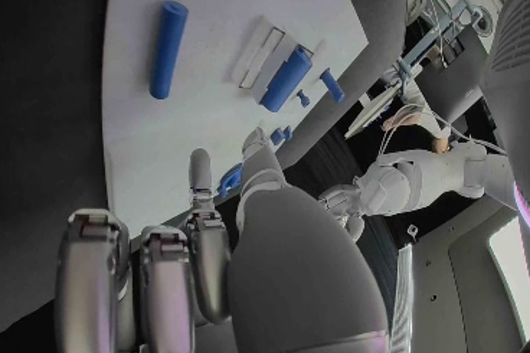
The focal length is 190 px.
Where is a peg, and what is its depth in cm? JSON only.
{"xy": [169, 51], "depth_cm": 9.3}
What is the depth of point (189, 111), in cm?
17.3
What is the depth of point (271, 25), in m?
0.127
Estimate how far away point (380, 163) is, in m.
0.353
